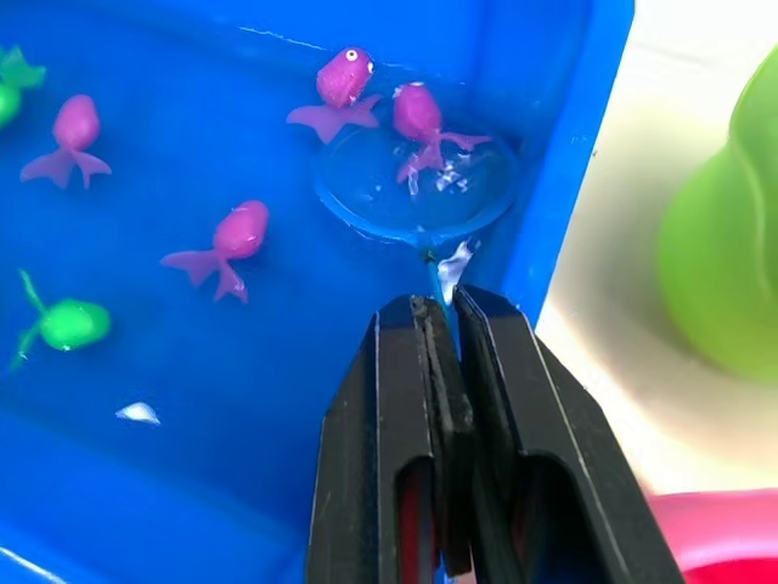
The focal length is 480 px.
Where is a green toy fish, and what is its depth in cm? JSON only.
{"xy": [17, 76], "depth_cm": 19.6}
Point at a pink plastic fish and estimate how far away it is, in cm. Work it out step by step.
Pixel: (77, 127)
Opposite edges: (55, 138), (109, 172)
Size in the image = √((109 - 55)² + (172 - 138)²) = 64 px
Real size ≈ 2.3 cm
Distance from the camera = focal length × real size / size in the image = 480 × 2.3 / 64 = 17.2 cm
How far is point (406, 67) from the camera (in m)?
0.193
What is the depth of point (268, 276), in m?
0.173
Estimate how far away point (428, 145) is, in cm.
17.8
